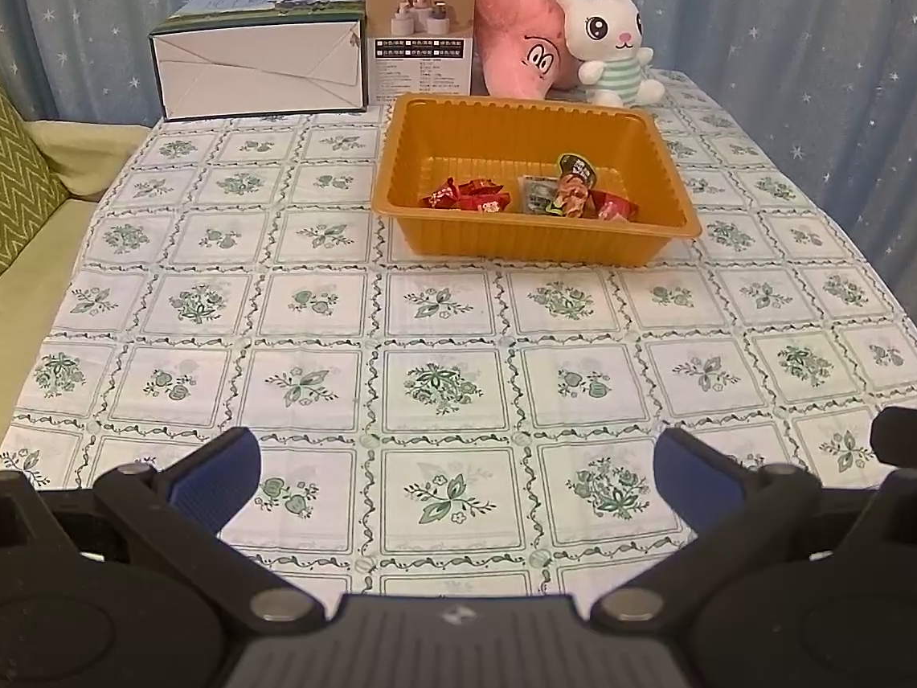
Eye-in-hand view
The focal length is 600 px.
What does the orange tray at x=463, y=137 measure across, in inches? 10.6 inches
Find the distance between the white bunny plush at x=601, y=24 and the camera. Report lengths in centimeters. 67.0 centimeters
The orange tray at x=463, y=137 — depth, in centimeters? 61.8 centimeters
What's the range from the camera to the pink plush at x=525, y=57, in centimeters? 70.8 centimeters
